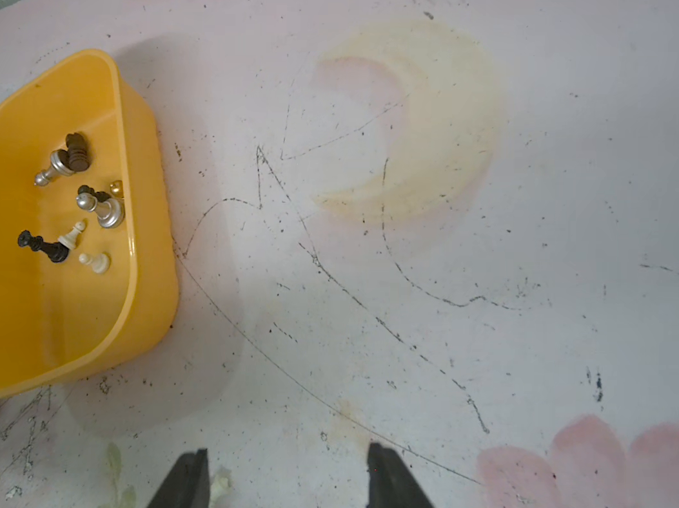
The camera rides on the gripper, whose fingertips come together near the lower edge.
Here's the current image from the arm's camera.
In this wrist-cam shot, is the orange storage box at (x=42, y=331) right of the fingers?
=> No
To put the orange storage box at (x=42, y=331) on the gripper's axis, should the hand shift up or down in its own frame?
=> Down
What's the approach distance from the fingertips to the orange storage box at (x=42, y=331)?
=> About 9.0 in
